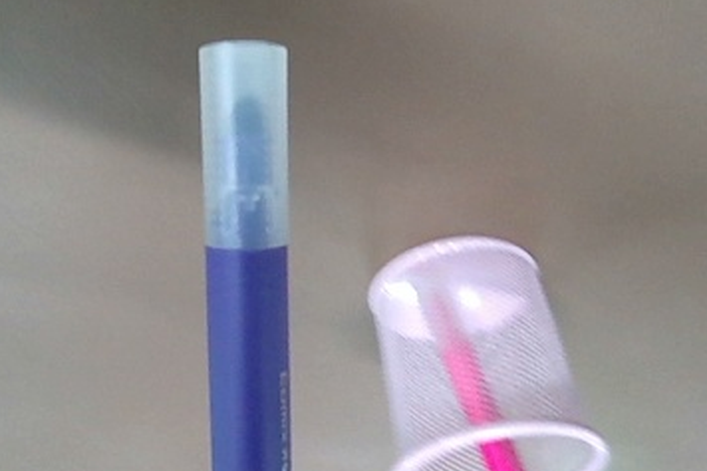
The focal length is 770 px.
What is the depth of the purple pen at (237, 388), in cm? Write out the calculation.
Actual size ≈ 1.5 cm
Opposite edges: (209, 389), (289, 388)
Size in the image = sqrt((289 - 209)^2 + (389 - 388)^2) = 80 px
Distance from the camera = focal length * actual size / size in the image = 770 * 1.5 / 80 = 14.4 cm
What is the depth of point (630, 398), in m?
0.489
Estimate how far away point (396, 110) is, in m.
0.282
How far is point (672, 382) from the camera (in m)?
0.475
